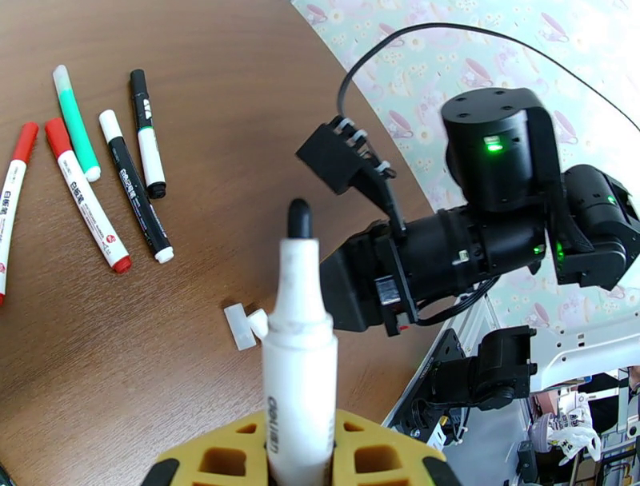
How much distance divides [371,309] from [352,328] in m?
0.02

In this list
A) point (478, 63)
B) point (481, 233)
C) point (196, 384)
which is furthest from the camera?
point (478, 63)

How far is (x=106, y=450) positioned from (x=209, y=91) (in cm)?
35.6

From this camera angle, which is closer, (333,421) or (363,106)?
(333,421)

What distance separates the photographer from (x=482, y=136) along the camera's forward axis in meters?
0.15

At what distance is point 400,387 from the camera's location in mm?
364

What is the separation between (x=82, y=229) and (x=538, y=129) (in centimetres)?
30.7

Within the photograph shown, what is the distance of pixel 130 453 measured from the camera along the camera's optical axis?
0.17 m

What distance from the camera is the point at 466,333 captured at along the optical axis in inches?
20.02

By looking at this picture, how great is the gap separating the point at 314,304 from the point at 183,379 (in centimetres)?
20.4

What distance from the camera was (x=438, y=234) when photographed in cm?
20.9

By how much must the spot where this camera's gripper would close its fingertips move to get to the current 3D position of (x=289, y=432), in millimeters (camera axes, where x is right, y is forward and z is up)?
(-5, -35, 16)

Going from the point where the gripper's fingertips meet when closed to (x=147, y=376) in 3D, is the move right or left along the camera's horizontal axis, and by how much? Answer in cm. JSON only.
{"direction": "left", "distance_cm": 11.2}

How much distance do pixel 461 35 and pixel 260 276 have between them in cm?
57.4

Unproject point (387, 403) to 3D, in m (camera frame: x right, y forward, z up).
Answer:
(0.094, 0.342, -0.167)

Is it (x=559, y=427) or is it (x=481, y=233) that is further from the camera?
(x=559, y=427)

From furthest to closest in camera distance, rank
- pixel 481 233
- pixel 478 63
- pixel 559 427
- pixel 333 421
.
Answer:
pixel 559 427 > pixel 478 63 > pixel 481 233 > pixel 333 421

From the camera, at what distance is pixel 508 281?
0.59m

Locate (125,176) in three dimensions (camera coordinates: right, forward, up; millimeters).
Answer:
(-139, 231, 60)

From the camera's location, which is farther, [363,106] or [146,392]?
[363,106]

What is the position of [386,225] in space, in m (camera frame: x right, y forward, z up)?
(0.057, 0.227, 0.019)

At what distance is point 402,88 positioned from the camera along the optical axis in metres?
0.59

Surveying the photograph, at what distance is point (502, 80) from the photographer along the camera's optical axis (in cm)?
46.8

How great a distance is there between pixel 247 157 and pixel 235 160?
16 millimetres

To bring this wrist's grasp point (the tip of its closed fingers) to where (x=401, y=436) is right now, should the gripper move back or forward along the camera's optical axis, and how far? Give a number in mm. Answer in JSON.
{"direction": "back", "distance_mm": 20}

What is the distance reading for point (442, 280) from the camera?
8.21 inches

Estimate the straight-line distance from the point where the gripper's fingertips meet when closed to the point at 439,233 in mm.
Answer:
159
